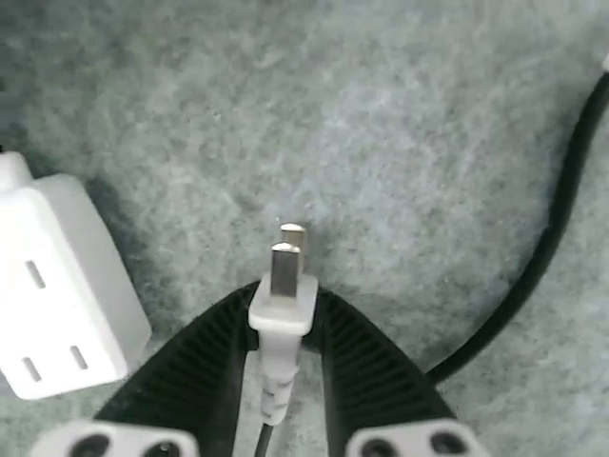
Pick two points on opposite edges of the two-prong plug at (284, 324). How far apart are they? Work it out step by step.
True size ≈ 1.5 cm
Edges: (248, 317), (309, 329)
Size in pixels = √((309 − 248)² + (329 − 317)²) = 62 px
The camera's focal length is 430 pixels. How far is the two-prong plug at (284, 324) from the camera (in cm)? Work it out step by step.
Distance from the camera = focal length × true size / size in pixels = 430 × 1.5 / 62 = 10.4 cm
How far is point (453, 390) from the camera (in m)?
0.136
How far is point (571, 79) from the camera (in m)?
0.098
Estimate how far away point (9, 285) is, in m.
0.093
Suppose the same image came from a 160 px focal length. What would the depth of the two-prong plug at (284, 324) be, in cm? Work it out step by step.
Distance from the camera = focal length × true size / size in pixels = 160 × 1.5 / 62 = 3.9 cm
